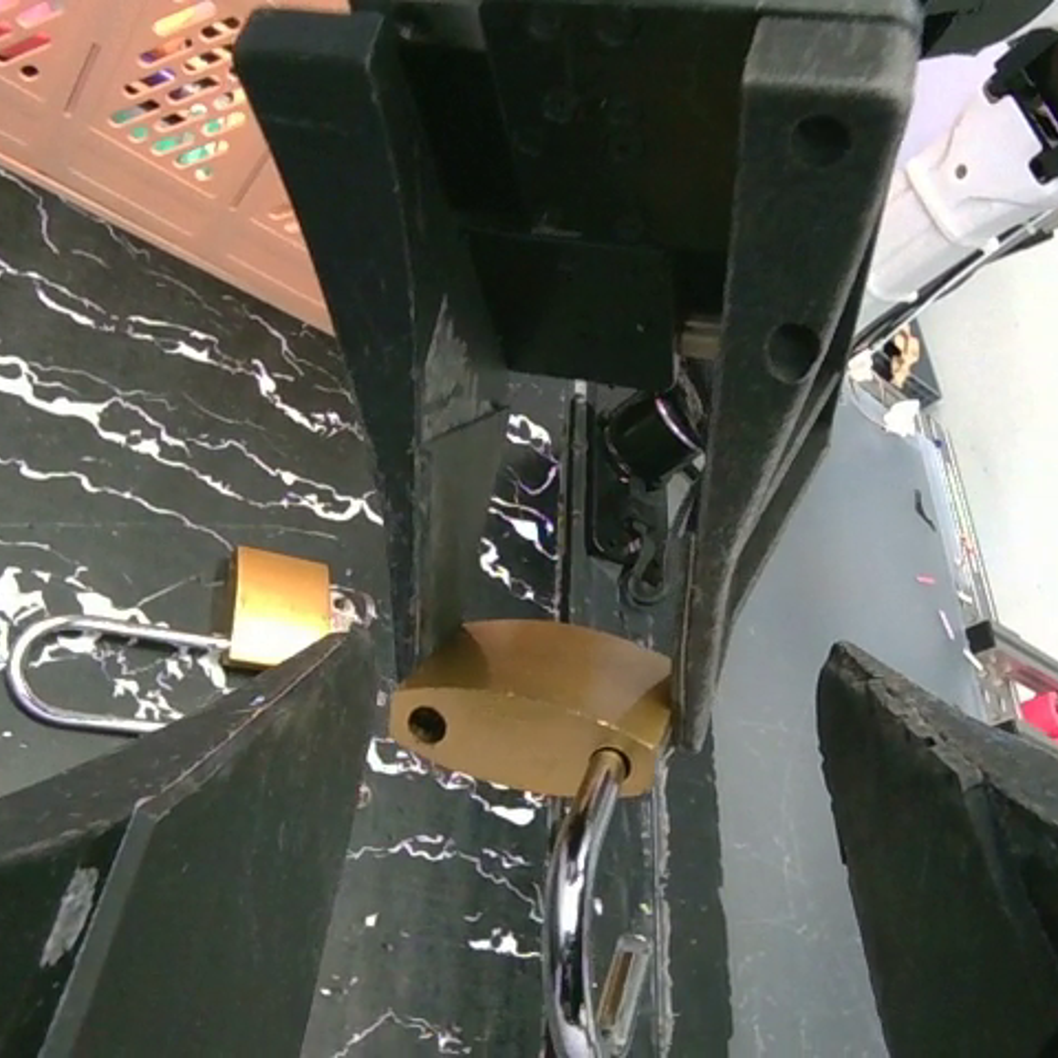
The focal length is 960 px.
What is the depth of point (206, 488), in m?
0.456
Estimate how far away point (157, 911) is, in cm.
7.9
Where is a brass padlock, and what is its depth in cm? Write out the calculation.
Pixel: (538, 693)
Edges: (413, 676), (665, 734)
Size in pixels = √((665 − 413)² + (734 − 676)²) = 259 px
Physical size ≈ 4.6 cm
Depth = focal length × physical size ÷ size in pixels = 960 × 4.6 ÷ 259 = 17.1 cm
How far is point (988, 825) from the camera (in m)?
0.083
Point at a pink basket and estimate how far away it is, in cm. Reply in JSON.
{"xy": [84, 89], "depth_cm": 42.8}
